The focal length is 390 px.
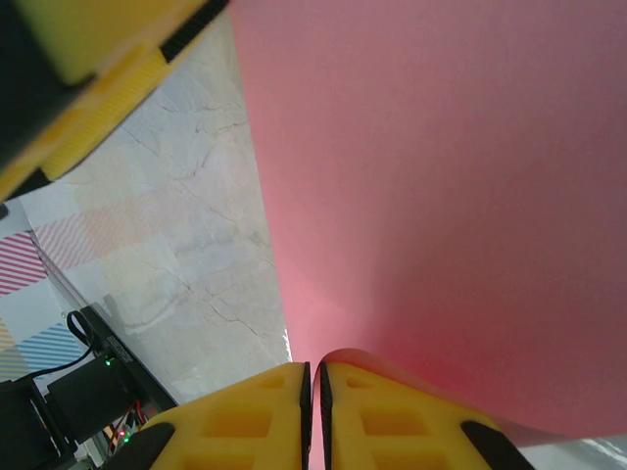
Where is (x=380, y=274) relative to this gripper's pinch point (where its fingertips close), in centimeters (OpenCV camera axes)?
(1.6, -2.6, 0.3)

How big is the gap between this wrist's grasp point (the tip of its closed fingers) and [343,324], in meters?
0.024

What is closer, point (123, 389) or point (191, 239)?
point (191, 239)

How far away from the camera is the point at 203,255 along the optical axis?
16.4 cm

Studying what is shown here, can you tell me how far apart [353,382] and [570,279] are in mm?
44

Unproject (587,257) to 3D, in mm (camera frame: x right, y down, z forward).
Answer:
(45, 3, 62)

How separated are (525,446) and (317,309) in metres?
0.062

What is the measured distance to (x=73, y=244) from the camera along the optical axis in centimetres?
35.2

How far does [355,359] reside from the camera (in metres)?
0.109

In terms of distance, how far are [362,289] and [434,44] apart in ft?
0.197

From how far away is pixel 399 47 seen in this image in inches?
2.76

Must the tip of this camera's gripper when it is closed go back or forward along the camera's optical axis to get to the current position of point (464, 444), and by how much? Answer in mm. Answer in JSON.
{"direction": "back", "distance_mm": 36}

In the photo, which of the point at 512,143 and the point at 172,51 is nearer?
the point at 512,143

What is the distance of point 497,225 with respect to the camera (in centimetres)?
7.0

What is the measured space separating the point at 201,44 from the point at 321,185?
0.182 ft

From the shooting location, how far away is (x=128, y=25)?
44 mm

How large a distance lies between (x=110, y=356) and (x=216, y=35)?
0.356 m

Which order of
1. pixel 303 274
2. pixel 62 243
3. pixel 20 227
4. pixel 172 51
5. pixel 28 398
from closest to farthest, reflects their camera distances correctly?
pixel 172 51
pixel 303 274
pixel 28 398
pixel 62 243
pixel 20 227

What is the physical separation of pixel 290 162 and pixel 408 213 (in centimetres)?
3.6

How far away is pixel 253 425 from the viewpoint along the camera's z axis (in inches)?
2.78

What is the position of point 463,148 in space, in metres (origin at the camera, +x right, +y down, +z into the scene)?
(0.028, -0.016, 0.069)

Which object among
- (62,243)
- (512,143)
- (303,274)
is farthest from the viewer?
(62,243)

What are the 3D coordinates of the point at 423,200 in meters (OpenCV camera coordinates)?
(0.024, -0.007, 0.079)

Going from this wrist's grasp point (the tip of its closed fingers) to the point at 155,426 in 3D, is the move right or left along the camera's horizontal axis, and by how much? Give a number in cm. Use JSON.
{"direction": "left", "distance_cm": 2.7}

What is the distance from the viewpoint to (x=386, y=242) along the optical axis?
0.090m

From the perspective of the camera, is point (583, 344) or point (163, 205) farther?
point (163, 205)

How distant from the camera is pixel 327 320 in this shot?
0.388 ft
